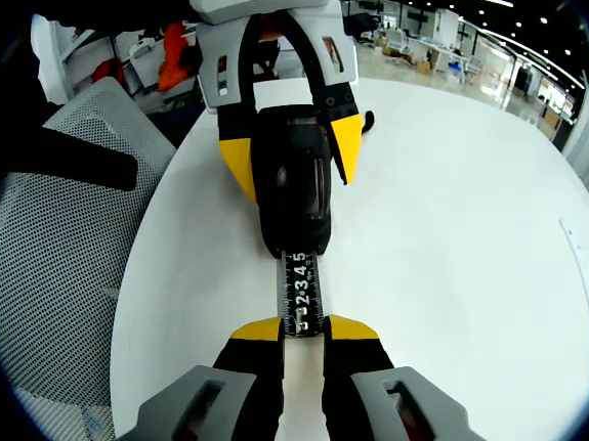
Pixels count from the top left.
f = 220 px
estimated width of the tape measure at (x=300, y=303): 2.4 cm.
measured depth of the tape measure at (x=300, y=303): 12.0 cm.
